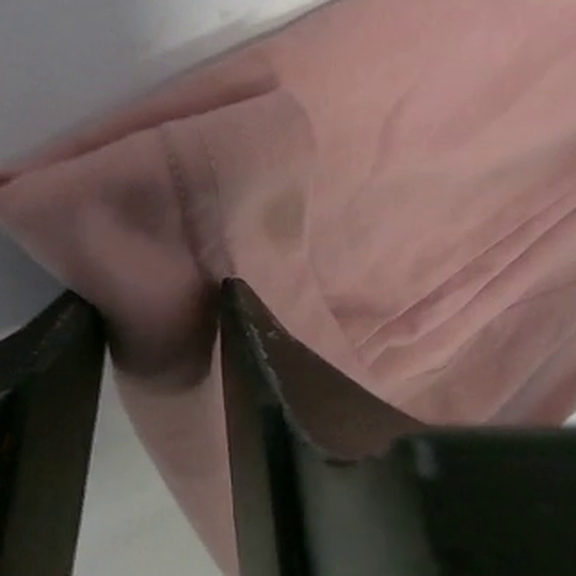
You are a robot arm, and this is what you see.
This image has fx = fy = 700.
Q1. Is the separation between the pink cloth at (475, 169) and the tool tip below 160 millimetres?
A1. yes

